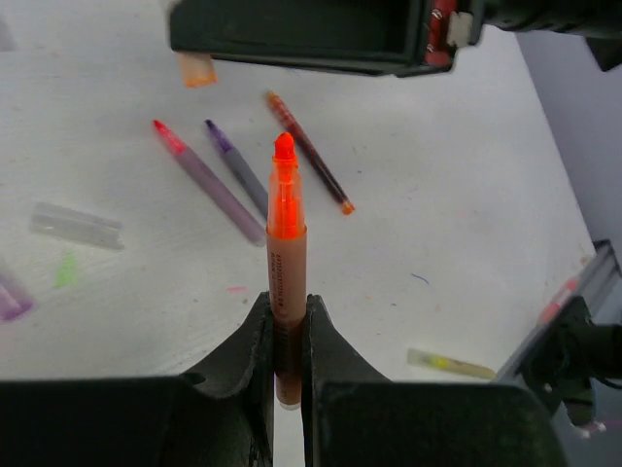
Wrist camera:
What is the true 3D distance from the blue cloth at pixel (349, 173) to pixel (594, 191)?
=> no blue cloth in this image
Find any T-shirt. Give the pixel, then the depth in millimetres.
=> not in view
